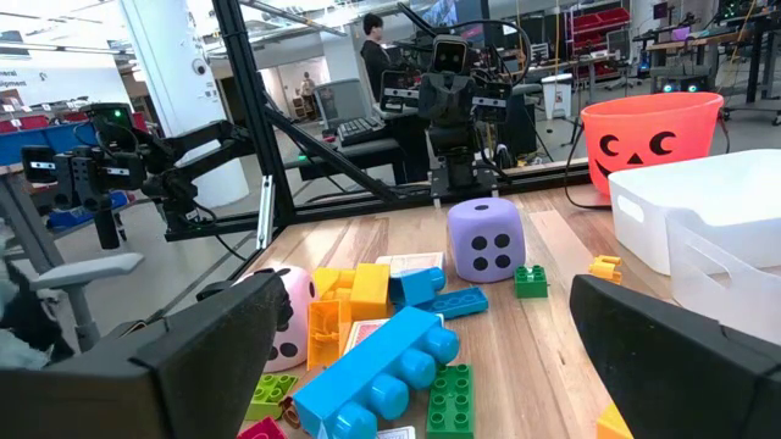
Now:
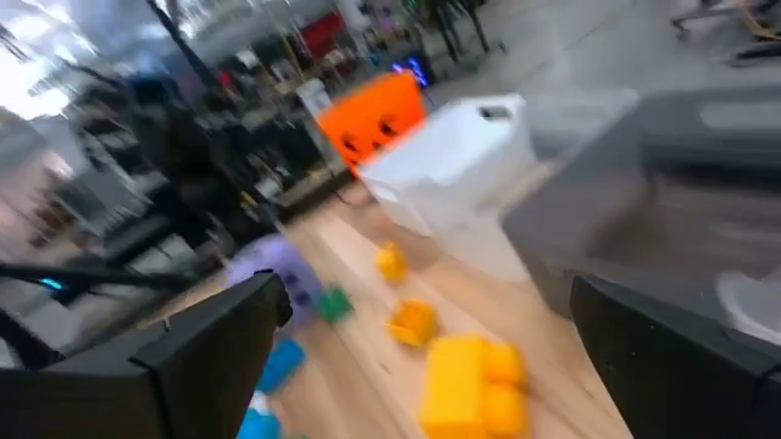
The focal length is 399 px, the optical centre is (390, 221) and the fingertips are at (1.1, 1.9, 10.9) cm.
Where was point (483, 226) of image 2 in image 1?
[759, 287]
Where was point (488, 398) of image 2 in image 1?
out of view
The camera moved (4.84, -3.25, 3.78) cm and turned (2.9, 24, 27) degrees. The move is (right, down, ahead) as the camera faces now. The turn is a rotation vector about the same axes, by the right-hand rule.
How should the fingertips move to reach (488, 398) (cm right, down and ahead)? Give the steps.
Same point in image 1: out of view, so can't triangulate
Depth by eye ≈ 23.4 cm
Right of the camera = (x - centre x) * depth / focal length = (488 - 390) * 23.4 / 399 = 5.7 cm
Down from the camera = (y - centre y) * depth / focal length = (398 - 221) * 23.4 / 399 = 10.4 cm
From the fingertips = (right, down, depth) - fingertips = (5.7, 10.4, 23.4) - (1.1, 1.9, 10.9) = (4.6, 8.5, 12.5) cm
Between the fingers? no
